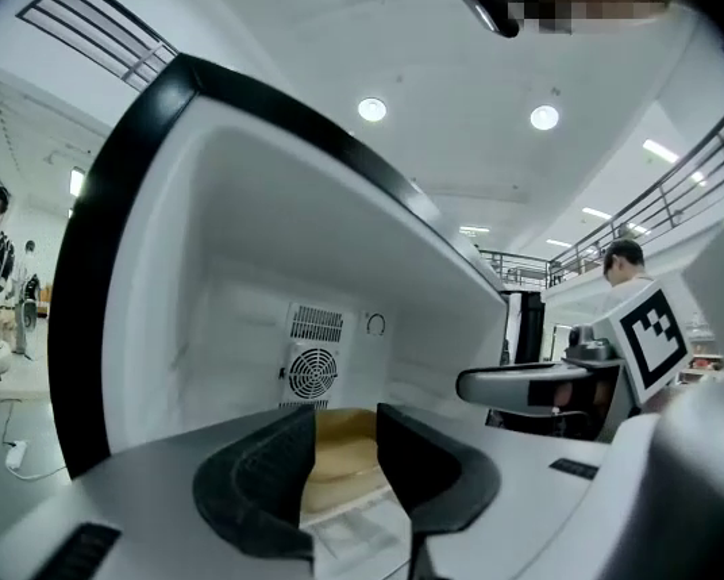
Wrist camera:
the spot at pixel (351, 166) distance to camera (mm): 89
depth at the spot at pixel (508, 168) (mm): 3833
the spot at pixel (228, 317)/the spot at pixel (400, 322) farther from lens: spot at pixel (400, 322)
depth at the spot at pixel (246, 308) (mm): 239
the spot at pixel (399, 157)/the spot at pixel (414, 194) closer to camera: spot at pixel (414, 194)
